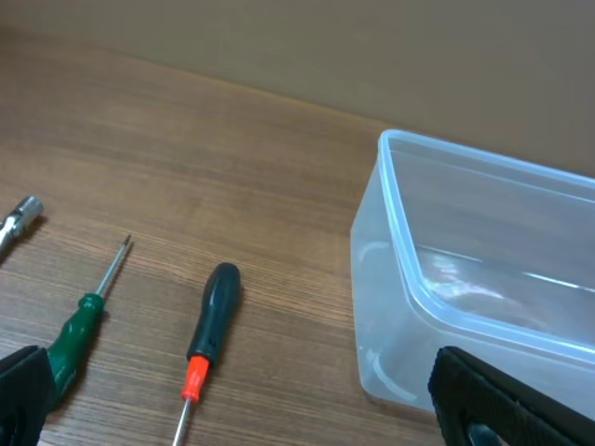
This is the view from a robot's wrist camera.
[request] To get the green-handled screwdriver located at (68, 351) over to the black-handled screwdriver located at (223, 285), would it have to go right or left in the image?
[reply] right
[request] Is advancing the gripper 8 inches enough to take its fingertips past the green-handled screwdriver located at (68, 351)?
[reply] yep
